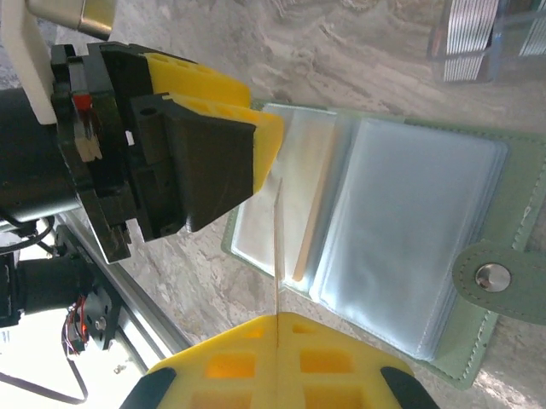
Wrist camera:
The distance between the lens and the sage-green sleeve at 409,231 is 150 mm.
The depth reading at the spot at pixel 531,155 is 124 mm.
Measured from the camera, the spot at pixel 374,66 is 165 mm away.
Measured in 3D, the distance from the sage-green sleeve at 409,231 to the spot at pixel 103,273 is 351 mm.
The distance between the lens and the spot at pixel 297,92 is 198 mm.
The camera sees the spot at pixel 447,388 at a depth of 140 mm.
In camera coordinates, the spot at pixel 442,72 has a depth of 145 mm.
